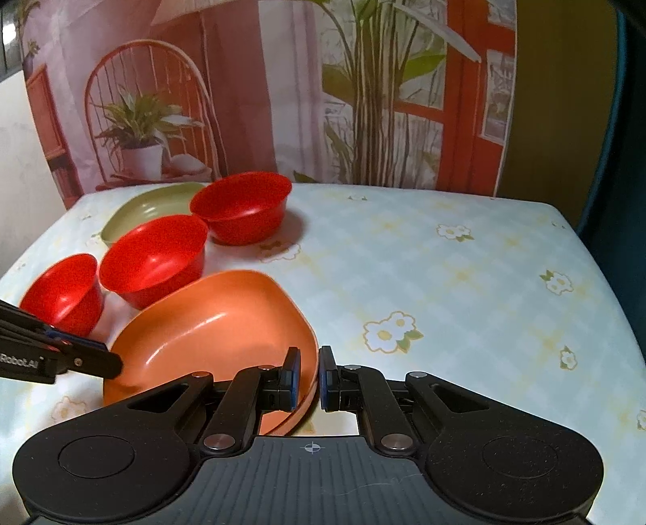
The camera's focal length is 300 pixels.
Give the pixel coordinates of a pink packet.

This photo doesn't show any pink packet.

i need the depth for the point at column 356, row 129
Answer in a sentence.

It's about 44 cm away.

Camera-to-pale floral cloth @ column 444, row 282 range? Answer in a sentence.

The depth is 26 cm.

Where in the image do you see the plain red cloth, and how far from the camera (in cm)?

I'd need a view that shows the plain red cloth, and this one doesn't.

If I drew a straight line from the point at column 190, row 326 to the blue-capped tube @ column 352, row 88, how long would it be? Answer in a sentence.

I can't tell, because I don't see any blue-capped tube.

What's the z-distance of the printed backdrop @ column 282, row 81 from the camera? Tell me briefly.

Looks like 41 cm.

